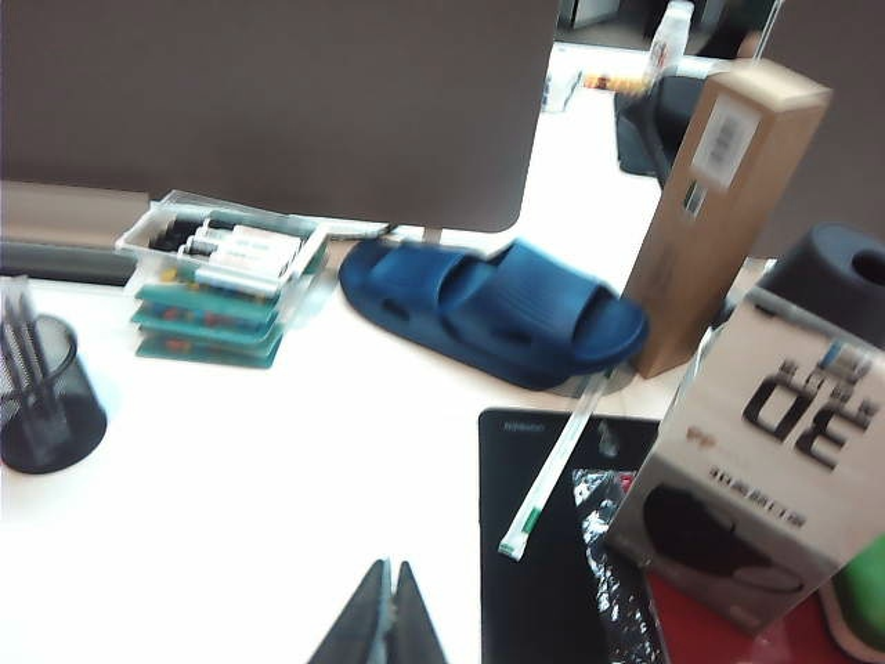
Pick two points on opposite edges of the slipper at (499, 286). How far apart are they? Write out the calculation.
True size ≈ 12.9 cm
Edges: (467, 363), (518, 242)
Size in the image = √((518 − 467)² + (363 − 242)²) = 131 px
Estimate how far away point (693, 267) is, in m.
0.541
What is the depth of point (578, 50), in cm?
111.0
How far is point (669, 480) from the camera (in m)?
0.408
